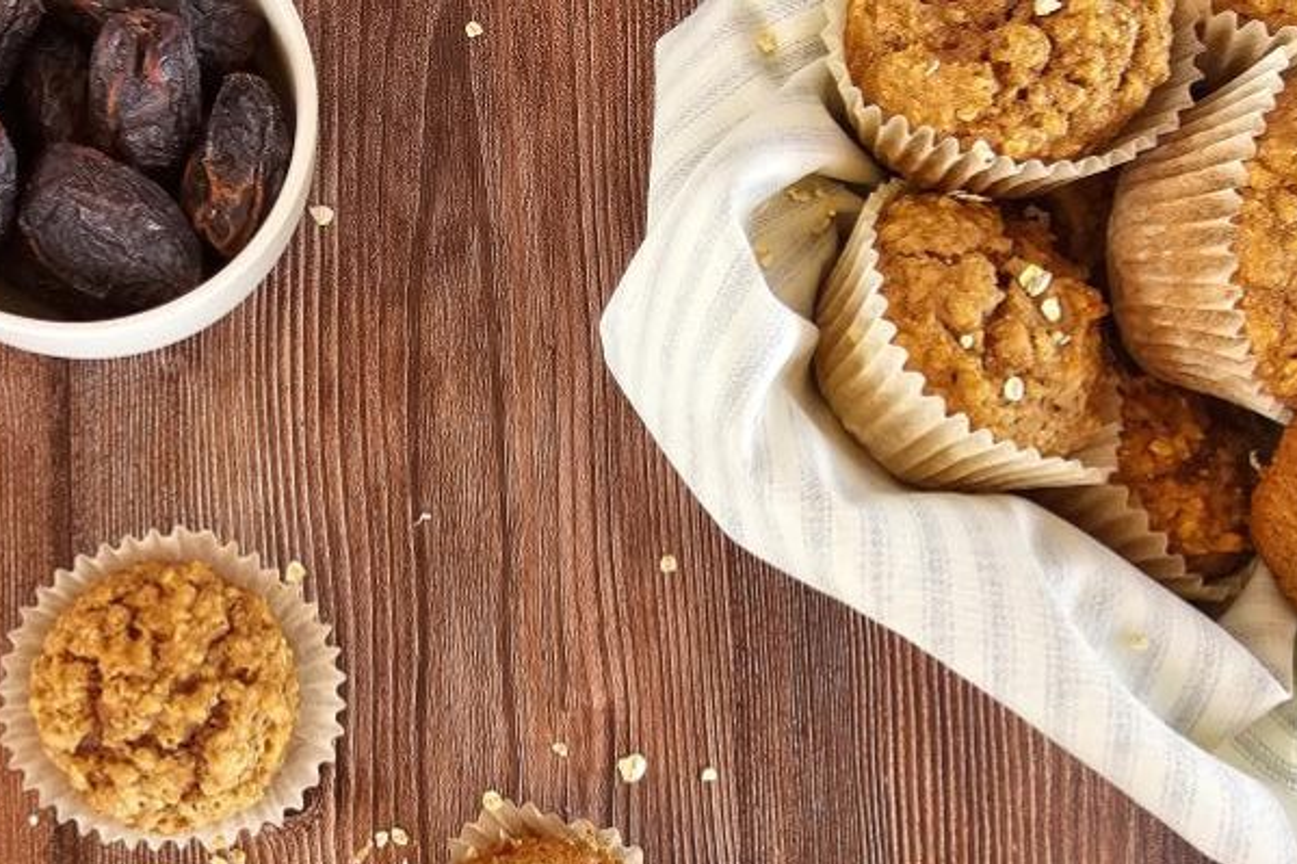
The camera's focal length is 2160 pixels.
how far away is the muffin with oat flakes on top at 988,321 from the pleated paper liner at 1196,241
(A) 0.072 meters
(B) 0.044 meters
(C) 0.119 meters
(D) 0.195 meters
B
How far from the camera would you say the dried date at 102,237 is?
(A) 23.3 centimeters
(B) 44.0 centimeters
B
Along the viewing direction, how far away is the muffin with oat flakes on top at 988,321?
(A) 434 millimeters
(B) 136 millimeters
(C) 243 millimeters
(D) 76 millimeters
A
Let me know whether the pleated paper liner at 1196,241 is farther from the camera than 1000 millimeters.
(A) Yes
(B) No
B
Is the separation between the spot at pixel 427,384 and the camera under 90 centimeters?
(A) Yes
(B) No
A
